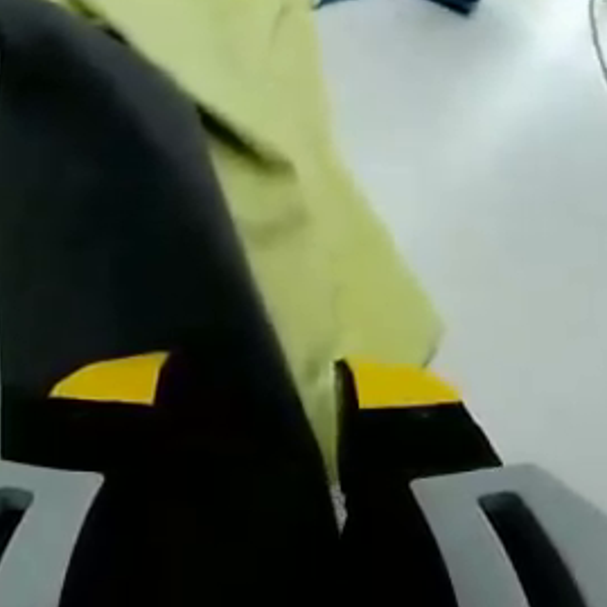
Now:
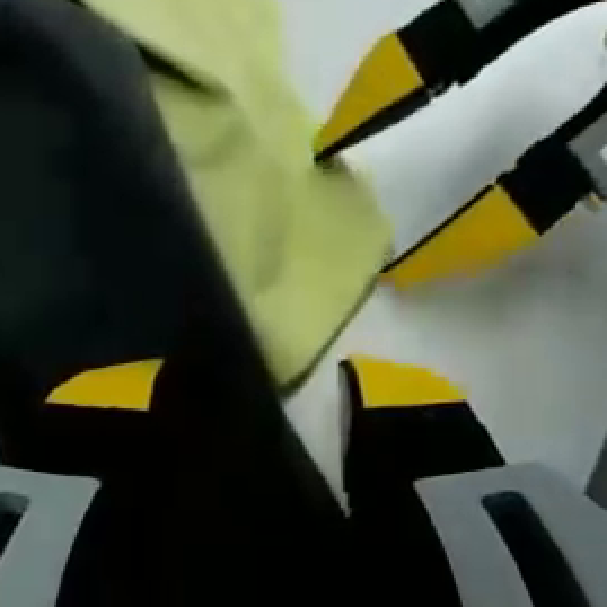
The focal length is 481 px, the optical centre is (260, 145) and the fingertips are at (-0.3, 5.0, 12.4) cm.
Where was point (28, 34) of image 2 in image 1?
[69, 67]
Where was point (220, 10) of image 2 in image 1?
[268, 73]
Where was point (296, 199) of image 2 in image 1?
[345, 280]
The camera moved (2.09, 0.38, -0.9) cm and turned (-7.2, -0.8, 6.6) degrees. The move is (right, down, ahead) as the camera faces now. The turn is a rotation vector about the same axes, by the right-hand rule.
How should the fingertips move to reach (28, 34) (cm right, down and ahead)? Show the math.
Match in image 1: (69, 67)
Lens distortion: too large to triangulate
Depth by eye ≈ 18.0 cm
Right of the camera ≈ -9.7 cm
Down from the camera ≈ -4.6 cm
Offset = (right, down, depth) − fingertips = (-9.7, -4.6, 18.0) − (-0.3, 5.0, 12.4) = (-9.4, -9.6, 5.6) cm
Is that point where the fingertips would close? no
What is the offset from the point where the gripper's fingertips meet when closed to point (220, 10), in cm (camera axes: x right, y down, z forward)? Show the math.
Match in image 1: (268, 73)
Lens distortion: small
With the camera's turn undone = (268, 73) rotated by (7.2, 0.8, -6.6) degrees = (263, 9)
Disparity in x = 263 − 220 = 43 px
Pixels from centre = 263 − 260 = 3 px
Depth = (focal length × move right − pixels from centre × move ahead) / disparity = (481 × 2.09 − 3 × (-0.9)) / 43 = (1005.29 − (-2.7)) / 43 = 1007.99 / 43 = 23.4 cm
Right of the camera ≈ -2.1 cm
Down from the camera ≈ -6.8 cm
Offset = (right, down, depth) − fingertips = (-2.1, -6.8, 23.4) − (-0.3, 5.0, 12.4) = (-1.8, -11.8, 11.0) cm
Is that point where the fingertips would close? no
